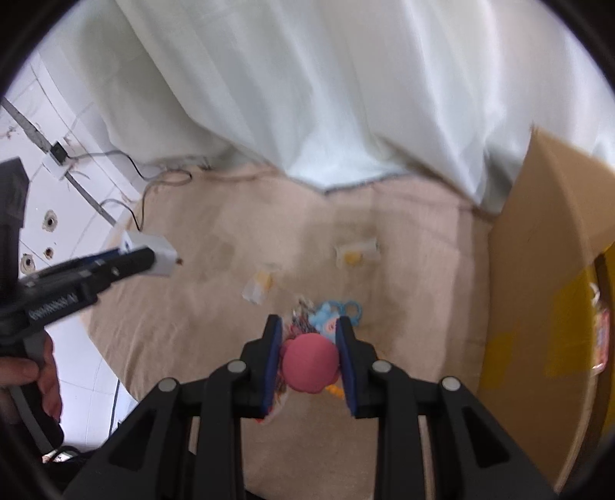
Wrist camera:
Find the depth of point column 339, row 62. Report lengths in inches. 8 inches
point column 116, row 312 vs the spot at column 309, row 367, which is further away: point column 116, row 312
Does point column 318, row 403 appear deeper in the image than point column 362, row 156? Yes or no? no
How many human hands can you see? one, at the left edge
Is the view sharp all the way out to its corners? No, the corners are dark and the image is somewhat soft and blurry.
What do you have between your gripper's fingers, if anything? a round pinkish-red object
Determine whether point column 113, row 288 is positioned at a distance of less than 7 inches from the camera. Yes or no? no
